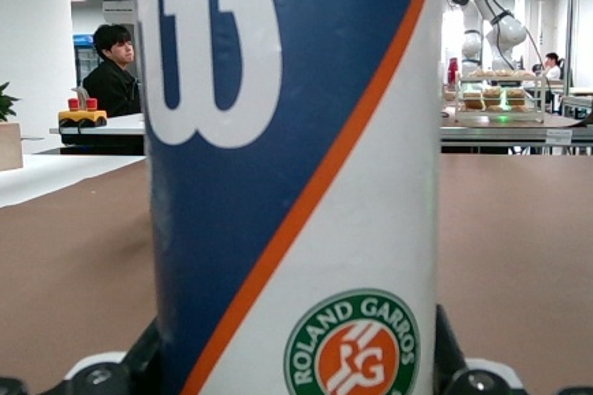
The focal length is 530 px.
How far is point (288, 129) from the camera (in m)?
0.10
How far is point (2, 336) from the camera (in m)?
0.36
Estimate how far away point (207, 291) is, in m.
0.10
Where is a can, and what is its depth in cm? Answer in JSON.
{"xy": [294, 166], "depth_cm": 9.7}
